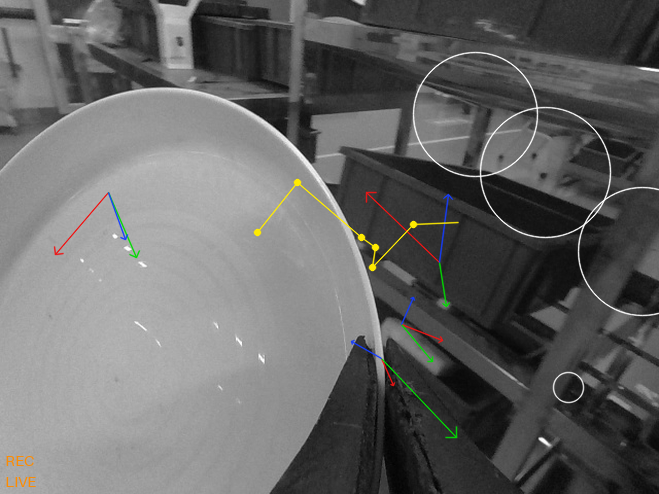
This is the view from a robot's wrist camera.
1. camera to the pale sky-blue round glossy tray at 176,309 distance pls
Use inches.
approximately 5.3 in
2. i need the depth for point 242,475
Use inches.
approximately 4.5 in
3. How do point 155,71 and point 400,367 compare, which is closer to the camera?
point 400,367
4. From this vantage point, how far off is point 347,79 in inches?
approximately 49.7 in
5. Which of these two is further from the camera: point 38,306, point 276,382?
point 38,306
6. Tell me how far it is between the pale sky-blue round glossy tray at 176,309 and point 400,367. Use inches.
approximately 3.3 in
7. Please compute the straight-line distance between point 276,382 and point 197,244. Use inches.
approximately 2.1 in
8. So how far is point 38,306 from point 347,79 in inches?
approximately 49.4 in
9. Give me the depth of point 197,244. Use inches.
approximately 5.4 in
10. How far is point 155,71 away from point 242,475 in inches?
approximately 59.9 in
